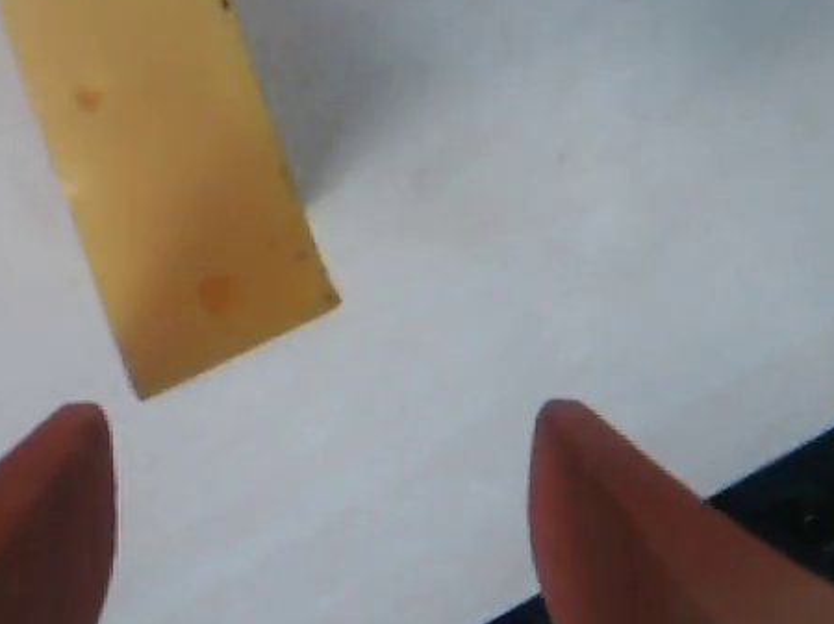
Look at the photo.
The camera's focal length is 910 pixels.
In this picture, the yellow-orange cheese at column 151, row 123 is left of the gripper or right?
left
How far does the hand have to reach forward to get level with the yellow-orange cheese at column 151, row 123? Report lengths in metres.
approx. 0.021m
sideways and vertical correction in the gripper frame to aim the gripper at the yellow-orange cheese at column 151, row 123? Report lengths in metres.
left 0.024m / up 0.042m
